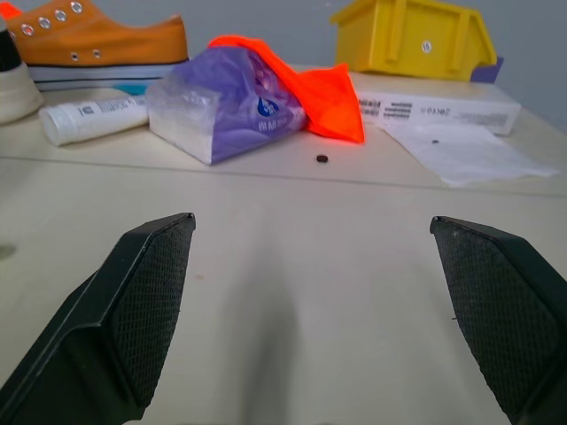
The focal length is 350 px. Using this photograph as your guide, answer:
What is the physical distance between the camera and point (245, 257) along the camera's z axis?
19.1 cm

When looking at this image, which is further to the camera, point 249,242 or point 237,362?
point 249,242

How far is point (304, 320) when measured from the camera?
15.6cm

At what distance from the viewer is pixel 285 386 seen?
13.0 cm

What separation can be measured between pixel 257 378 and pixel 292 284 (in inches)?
2.07

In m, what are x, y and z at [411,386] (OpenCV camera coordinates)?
(0.048, 0.063, 0.125)

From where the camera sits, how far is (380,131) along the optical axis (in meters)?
0.380

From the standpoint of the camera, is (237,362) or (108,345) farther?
(237,362)

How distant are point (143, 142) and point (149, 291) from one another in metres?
0.275

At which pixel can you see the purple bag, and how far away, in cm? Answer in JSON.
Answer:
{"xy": [226, 101], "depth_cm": 27.9}

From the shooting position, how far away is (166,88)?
0.945 feet

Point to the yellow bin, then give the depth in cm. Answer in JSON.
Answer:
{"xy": [417, 35], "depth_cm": 42.5}

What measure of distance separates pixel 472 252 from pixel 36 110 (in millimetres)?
424

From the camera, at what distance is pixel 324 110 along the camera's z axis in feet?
1.121

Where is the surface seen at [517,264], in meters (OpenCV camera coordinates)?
(0.046, 0.010, 0.067)

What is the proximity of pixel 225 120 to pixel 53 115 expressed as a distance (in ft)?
0.451

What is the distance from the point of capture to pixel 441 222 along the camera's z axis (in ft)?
0.317

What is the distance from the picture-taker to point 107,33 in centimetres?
38.6

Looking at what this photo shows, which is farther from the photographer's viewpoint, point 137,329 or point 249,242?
point 249,242
